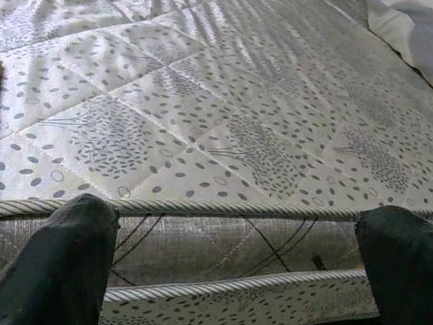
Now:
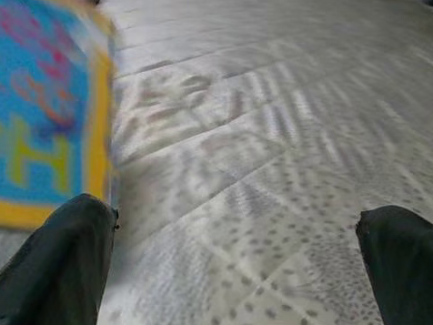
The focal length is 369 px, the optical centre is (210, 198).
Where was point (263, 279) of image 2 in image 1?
[192, 141]
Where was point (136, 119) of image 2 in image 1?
[53, 0]
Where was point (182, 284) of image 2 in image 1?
[120, 140]
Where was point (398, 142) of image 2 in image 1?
[300, 56]
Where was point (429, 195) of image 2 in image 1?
[323, 96]
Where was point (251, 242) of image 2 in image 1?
[179, 114]
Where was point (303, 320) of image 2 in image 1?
[227, 172]
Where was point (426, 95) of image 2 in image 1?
[322, 25]
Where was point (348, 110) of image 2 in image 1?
[260, 26]
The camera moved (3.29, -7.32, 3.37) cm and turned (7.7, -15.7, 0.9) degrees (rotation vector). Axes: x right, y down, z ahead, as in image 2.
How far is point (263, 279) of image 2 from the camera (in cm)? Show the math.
In image 1: (192, 141)
Lens distortion: small
Corrected for the turn = (192, 141) rotated by (-7.7, 15.7, -0.9) degrees = (294, 190)
Disparity in y = 190 - 279 = -89 px
Pixels from centre = 190 - 198 = -8 px
Depth = (focal length * move down - pixels from centre * move ahead) / disparity = (369 * (-7.32) - (-8) * 3.37) / (-89) = (-2701.08 - (-26.96)) / (-89) = -2674.12 / (-89) = 30.0 cm
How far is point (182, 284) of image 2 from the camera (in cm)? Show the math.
In image 1: (120, 140)
Lens distortion: small
Corrected for the turn = (120, 140) rotated by (-7.7, 15.7, -0.9) degrees = (223, 192)
Disparity in y = 192 - 284 = -92 px
Pixels from centre = 192 - 198 = -6 px
Depth = (focal length * move down - pixels from centre * move ahead) / disparity = (369 * (-7.32) - (-6) * 3.37) / (-92) = (-2701.08 - (-20.22)) / (-92) = -2680.86 / (-92) = 29.1 cm
